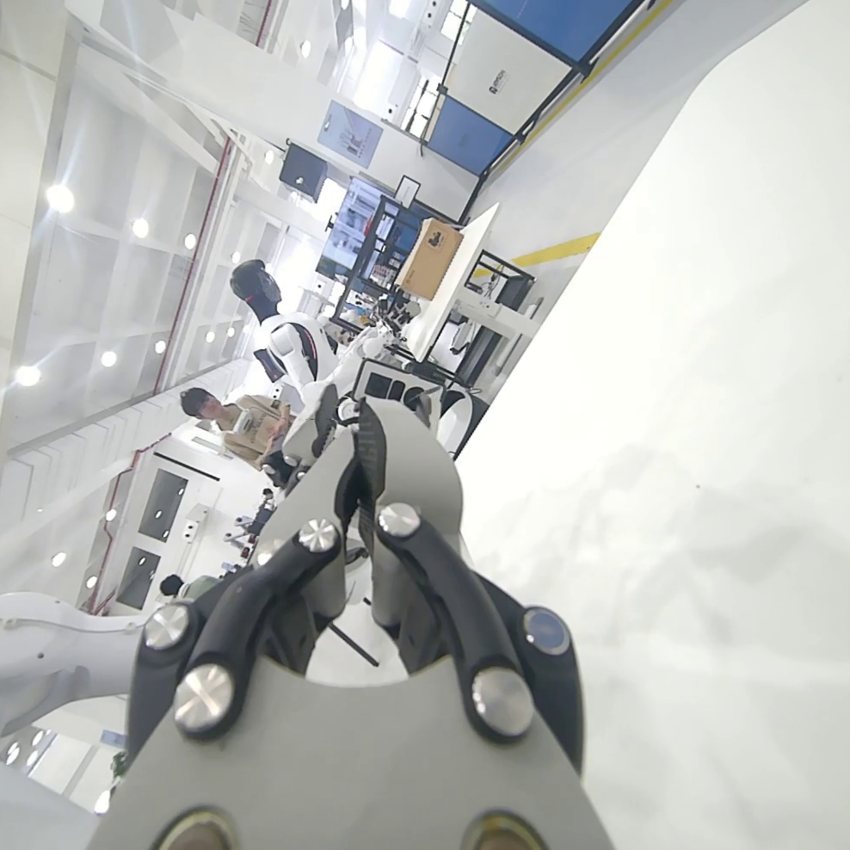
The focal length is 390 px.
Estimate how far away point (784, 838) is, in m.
0.145
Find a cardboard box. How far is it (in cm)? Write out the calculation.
Position in the image: (427, 263)
Endpoints: (413, 293), (445, 224)
Size in pixels = sqrt((445 - 413)^2 + (293 - 224)^2) = 76 px
Actual size ≈ 33.3 cm
Depth = focal length * actual size / size in pixels = 390 * 33.3 / 76 = 170.9 cm
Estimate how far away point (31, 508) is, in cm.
383.0
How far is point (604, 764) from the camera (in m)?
0.218
